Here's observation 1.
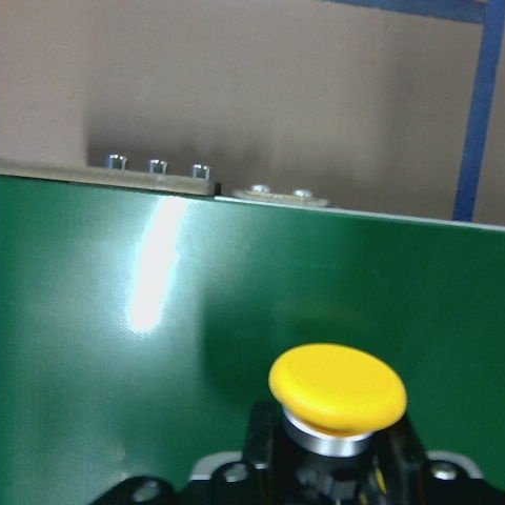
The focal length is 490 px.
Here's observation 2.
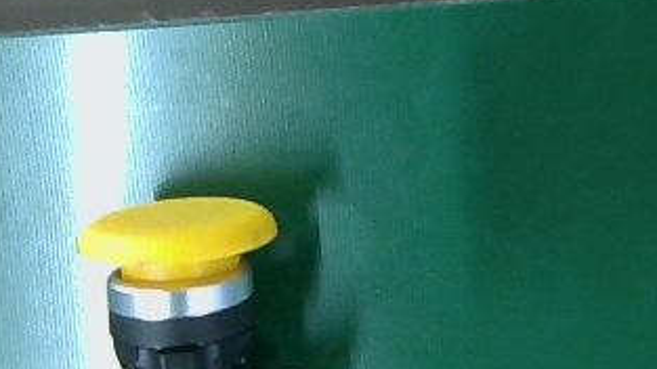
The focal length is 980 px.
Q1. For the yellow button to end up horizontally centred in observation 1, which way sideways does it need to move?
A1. Left

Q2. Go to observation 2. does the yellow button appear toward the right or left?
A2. Left

